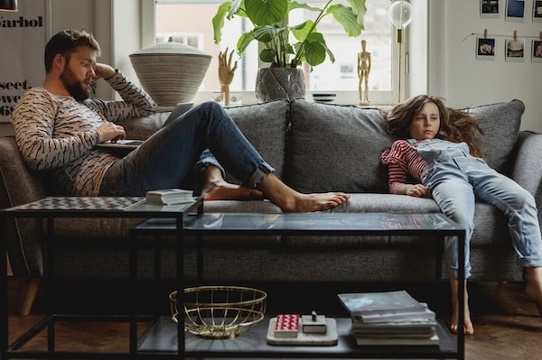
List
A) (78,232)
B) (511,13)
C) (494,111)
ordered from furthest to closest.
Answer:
1. (511,13)
2. (494,111)
3. (78,232)

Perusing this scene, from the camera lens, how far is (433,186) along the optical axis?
107 inches

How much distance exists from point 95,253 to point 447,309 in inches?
52.0

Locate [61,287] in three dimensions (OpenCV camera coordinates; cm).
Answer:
(-88, 45, 305)

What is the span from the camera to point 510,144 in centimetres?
306

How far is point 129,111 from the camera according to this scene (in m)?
3.25

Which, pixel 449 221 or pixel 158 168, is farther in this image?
pixel 158 168

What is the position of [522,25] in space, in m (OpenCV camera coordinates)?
(1.28, -0.79, 3.69)

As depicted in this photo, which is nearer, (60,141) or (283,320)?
(283,320)

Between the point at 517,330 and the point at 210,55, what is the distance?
2021 mm

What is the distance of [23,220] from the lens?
8.40ft

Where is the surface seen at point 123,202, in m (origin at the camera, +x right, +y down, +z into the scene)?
(-0.41, 0.06, 2.02)

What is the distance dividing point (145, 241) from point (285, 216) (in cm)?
66

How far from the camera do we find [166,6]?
4082mm

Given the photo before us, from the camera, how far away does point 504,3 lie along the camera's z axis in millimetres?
3676

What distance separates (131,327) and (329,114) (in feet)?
5.36

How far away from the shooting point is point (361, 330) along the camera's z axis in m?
1.79

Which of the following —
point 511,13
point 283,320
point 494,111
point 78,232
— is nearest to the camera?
point 283,320

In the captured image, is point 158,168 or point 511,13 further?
point 511,13

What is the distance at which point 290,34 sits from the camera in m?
3.99

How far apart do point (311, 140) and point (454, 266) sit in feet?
3.13

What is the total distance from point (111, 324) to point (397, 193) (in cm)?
120

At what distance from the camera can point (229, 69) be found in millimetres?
3826
